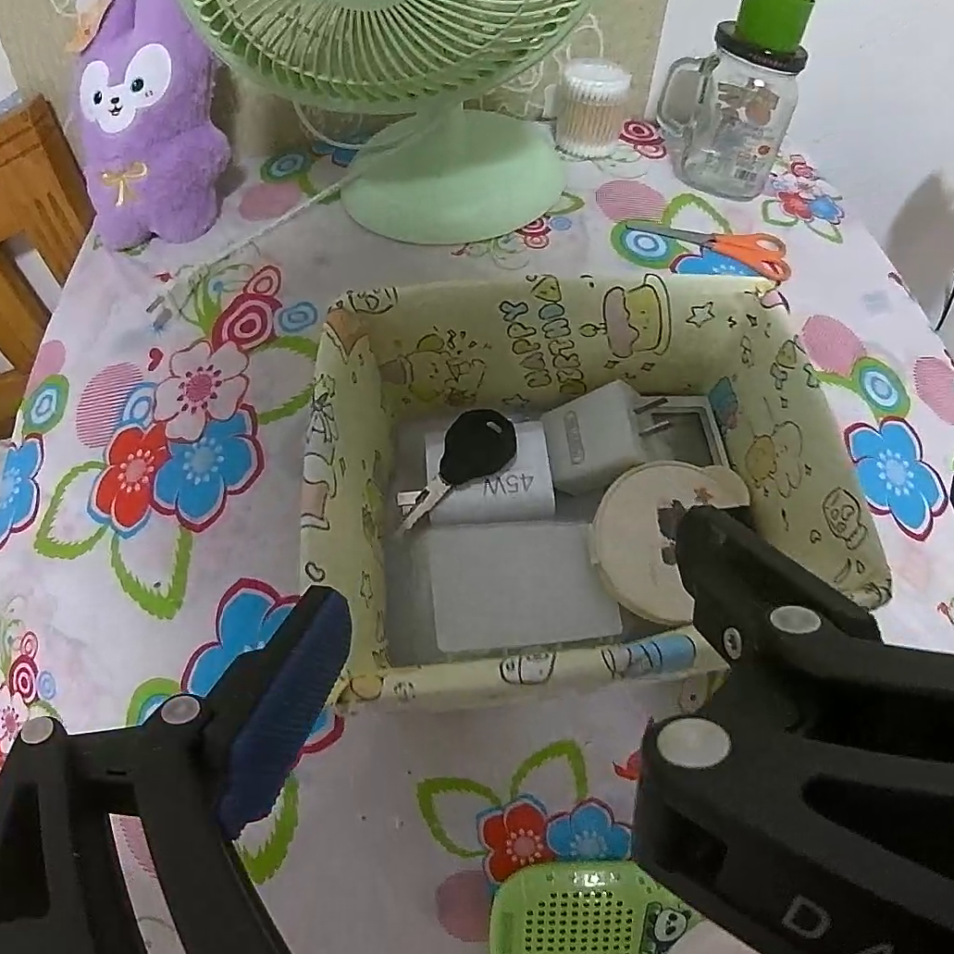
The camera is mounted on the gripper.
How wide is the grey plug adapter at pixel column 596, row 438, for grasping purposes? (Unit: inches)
1.8in.
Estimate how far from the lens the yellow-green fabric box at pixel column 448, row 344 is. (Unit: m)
0.242m.
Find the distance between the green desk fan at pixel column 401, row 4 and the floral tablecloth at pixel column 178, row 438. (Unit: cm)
26.4cm.
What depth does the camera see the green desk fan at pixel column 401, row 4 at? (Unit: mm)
193mm.
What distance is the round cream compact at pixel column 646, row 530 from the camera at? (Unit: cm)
23.6cm.
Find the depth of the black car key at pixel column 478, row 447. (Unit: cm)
25.4cm.
